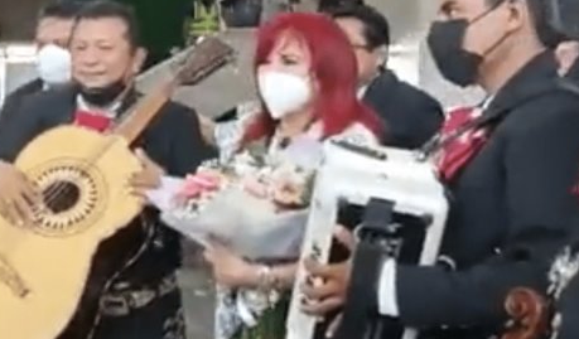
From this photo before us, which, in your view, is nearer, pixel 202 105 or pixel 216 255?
pixel 216 255

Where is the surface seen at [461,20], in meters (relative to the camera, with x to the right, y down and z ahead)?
(0.28, -0.24, 2.47)

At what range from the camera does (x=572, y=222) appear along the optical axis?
7.02 ft

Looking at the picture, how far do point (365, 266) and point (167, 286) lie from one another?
1225 mm

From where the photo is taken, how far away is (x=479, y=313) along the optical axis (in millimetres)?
2303

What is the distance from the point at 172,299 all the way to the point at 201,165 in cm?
38

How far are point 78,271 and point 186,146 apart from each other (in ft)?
1.42

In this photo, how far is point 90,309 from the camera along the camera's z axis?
3.26 m

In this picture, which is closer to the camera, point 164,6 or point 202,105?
point 202,105

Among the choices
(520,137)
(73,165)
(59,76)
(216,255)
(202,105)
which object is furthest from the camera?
(202,105)

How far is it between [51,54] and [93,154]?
1.49 meters

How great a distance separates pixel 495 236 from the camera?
2.40 meters

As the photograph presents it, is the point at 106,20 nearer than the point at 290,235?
No

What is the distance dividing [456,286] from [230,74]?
970cm

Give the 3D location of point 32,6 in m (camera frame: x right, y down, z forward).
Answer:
(-2.78, -1.76, 16.28)

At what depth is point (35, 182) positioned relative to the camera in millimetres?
3394

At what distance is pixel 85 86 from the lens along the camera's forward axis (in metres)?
3.54

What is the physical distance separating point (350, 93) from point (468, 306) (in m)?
0.78

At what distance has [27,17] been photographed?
648 inches

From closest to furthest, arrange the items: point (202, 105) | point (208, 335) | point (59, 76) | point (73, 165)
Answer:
point (73, 165), point (59, 76), point (208, 335), point (202, 105)

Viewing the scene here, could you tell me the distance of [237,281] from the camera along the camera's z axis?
276cm

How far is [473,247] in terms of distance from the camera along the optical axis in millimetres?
2420

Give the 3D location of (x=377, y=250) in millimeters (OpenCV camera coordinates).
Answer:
(136, 124, 2340)
